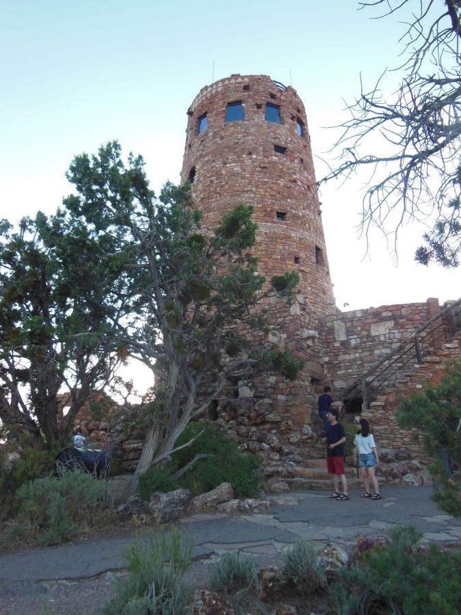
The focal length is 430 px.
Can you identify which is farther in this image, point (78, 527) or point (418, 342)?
point (418, 342)

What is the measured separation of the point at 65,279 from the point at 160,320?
1731 millimetres

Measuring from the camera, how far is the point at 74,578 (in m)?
3.68

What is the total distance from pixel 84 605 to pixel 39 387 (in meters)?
4.93

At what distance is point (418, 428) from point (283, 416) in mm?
6701

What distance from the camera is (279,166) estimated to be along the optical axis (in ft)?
49.1

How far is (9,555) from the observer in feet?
14.8

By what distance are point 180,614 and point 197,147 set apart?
15.6 meters

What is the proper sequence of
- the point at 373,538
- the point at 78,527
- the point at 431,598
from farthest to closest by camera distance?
the point at 78,527, the point at 373,538, the point at 431,598

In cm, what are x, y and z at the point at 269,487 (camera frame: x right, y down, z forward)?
(68, 314, 745)

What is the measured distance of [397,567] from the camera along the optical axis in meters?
2.58

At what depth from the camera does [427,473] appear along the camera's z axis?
753 centimetres

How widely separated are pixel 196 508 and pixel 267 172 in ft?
37.8

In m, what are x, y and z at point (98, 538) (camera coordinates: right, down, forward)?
(-1.56, 2.71, 5.01)

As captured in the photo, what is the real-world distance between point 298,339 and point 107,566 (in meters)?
7.28

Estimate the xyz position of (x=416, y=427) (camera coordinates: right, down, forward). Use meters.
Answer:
(1.37, 0.89, 3.15)

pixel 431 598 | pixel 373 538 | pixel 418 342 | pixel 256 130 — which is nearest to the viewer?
pixel 431 598

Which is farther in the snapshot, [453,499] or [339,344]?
[339,344]

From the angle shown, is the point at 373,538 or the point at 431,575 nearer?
the point at 431,575

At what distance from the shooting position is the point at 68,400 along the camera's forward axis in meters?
8.48

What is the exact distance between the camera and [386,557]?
8.60 feet

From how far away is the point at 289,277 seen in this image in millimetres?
8445

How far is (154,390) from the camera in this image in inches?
285
